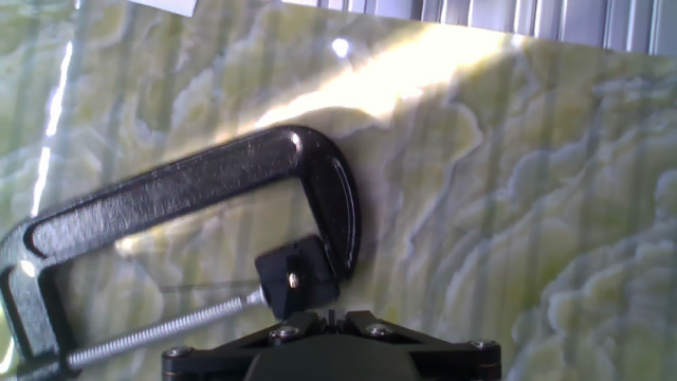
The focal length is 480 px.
please estimate depth for point column 359, row 301

39.7 centimetres.

Give the depth of point column 526, row 332 relative to the camera.

39.7 centimetres.

Is point column 438, row 238 at less than 20 centimetres from the camera? Answer yes or no.

No.

Find the depth of point column 56, row 355.

37.0 centimetres.

How far are point column 333, row 41 and point column 56, row 355 from each other?

33.3 centimetres.

Tell me the distance from the camera to point column 80, row 103.

40.4 centimetres.

distance from camera to point column 599, row 338?

39.7 centimetres.

